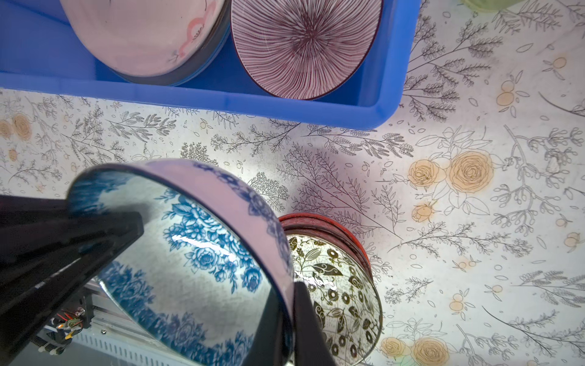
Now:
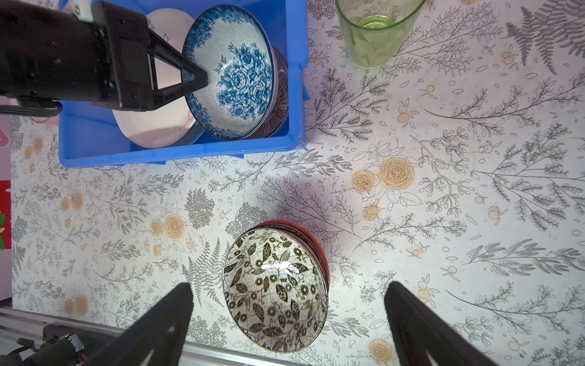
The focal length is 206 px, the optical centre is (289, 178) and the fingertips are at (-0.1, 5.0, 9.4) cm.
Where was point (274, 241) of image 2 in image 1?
[304, 236]
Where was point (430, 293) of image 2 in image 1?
[464, 306]
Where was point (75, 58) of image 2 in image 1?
out of view
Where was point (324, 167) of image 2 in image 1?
[375, 147]
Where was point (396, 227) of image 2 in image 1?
[448, 235]
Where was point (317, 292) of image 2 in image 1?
[352, 305]
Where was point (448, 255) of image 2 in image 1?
[499, 273]
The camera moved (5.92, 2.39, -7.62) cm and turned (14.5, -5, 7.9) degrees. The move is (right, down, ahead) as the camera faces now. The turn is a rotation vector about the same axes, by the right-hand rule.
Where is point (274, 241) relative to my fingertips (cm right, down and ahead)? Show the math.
In image 1: (304, 236)
Lens distortion: small
Corrected for the turn = (304, 236) rotated by (-14.5, 5, -7.9) degrees = (338, 295)
Parallax in x = 338 − 274 = 64 px
Pixels from centre = 338 − 289 = 49 px
Depth = (focal length × move right − pixels from centre × move ahead) ÷ parallax = (206 × 5.92 − 49 × (-7.62)) ÷ 64 = (1219.52 − (-373.38)) ÷ 64 = 1592.9 ÷ 64 = 24.9 cm
Right of the camera ≈ -1.8 cm
Down from the camera ≈ 7.1 cm
Offset = (right, down, depth) − fingertips = (-1.8, 7.1, 24.9) − (-0.1, 5.0, 9.4) = (-1.7, 2.1, 15.5) cm
Between the fingers? no
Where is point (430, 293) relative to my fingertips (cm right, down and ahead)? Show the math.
In image 1: (464, 306)
Lens distortion: small
Corrected for the turn = (464, 306) rotated by (-14.5, 5, -7.9) degrees = (570, 375)
Parallax in x = 570 − 430 = 140 px
Pixels from centre = 570 − 289 = 281 px
Depth = (focal length × move right − pixels from centre × move ahead) ÷ parallax = (206 × 5.92 − 281 × (-7.62)) ÷ 140 = (1219.52 − (-2141.22)) ÷ 140 = 3360.74 ÷ 140 = 24.0 cm
Right of the camera ≈ 16.5 cm
Down from the camera ≈ 12.6 cm
Offset = (right, down, depth) − fingertips = (16.5, 12.6, 24.0) − (-0.1, 5.0, 9.4) = (16.6, 7.6, 14.6) cm
Between the fingers? no
